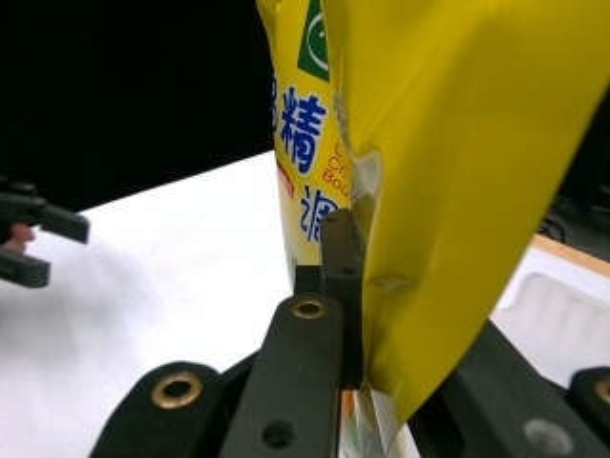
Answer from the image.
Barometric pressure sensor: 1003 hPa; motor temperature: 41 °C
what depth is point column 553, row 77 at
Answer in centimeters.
roughly 3.8 centimeters
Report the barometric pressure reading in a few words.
1003 hPa
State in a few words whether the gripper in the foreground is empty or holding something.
Holding something
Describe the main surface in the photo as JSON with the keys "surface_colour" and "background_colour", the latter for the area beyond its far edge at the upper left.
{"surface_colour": "white", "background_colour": "black"}
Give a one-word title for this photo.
Grasp
